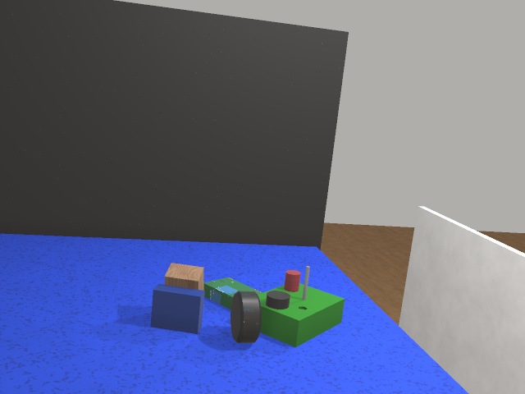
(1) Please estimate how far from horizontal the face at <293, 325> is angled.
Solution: 90°
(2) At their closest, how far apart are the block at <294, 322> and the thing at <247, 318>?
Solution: 10 millimeters
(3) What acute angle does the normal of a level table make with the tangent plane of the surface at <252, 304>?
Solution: 51°
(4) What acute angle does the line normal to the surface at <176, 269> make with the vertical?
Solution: 19°
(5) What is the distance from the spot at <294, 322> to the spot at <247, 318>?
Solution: 90 millimeters
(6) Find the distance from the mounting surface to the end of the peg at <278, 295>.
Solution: 18 millimeters
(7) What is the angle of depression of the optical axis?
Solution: 11°
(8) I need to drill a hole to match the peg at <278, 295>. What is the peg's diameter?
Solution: 42 millimeters
